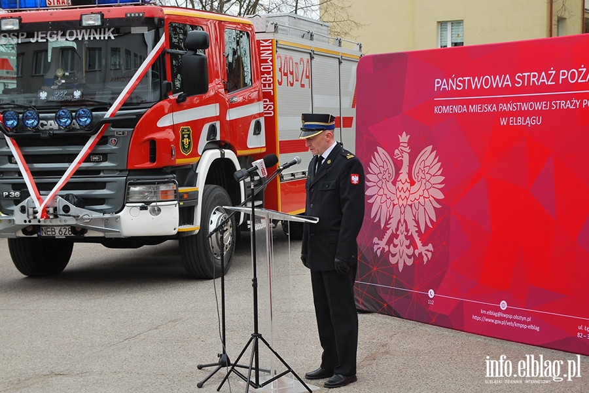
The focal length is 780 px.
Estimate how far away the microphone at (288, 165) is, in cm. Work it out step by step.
Opposite edges: (275, 171), (301, 159)
Actual size across the line of sight ≈ 19.1 cm
Size in the image = √((301 - 275)² + (171 - 159)²) = 29 px
Depth = focal length · actual size / size in the image = 780 · 19.1 / 29 = 513.7 cm
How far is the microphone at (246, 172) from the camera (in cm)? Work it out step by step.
Opposite edges: (234, 178), (277, 156)
Actual size across the line of sight ≈ 32.4 cm
Size in the image = √((277 - 234)² + (178 - 156)²) = 48 px
Depth = focal length · actual size / size in the image = 780 · 32.4 / 48 = 526.5 cm
